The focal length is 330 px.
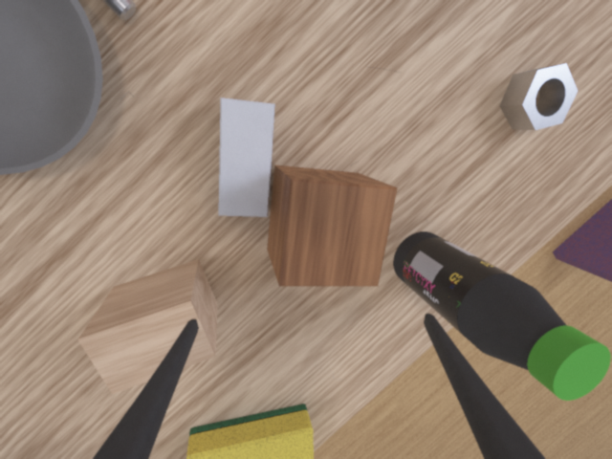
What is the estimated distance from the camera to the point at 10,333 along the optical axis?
20.9cm

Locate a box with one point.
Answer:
[245,157]

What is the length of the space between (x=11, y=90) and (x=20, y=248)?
8.9cm

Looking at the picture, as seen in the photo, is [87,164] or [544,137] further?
[544,137]

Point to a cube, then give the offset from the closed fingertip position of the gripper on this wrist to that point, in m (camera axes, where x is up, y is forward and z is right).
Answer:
(328, 227), offset (0.032, 0.061, 0.010)

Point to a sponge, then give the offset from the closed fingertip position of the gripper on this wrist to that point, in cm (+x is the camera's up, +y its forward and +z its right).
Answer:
(255, 436), offset (-12.8, 14.1, -4.0)

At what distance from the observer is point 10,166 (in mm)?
161

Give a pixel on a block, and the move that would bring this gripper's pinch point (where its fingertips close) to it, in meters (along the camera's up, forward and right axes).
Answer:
(150,324), offset (-0.018, 0.057, -0.081)

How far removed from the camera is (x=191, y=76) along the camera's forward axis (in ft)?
0.62

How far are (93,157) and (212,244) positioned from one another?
0.280 ft

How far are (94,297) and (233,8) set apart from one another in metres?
0.20

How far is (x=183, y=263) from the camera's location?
0.724ft

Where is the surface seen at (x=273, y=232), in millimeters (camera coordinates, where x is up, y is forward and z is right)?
(-2, 203, -20)

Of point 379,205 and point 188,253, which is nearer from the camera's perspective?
point 379,205

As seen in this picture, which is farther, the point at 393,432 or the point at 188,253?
the point at 393,432

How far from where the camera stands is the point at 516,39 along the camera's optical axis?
227 mm

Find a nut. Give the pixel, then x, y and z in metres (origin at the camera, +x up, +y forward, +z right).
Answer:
(548, 100), at (0.093, 0.237, 0.175)

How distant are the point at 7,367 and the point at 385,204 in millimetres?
263

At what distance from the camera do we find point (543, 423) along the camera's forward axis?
178.6 centimetres

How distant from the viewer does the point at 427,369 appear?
1462 mm

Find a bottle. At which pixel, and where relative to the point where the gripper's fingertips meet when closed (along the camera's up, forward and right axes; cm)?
(501, 315), offset (-1.2, 5.3, 9.6)

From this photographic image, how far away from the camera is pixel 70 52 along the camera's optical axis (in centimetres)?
16.7

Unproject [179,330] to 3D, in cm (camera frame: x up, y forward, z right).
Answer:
(-5.3, 17.4, -6.7)
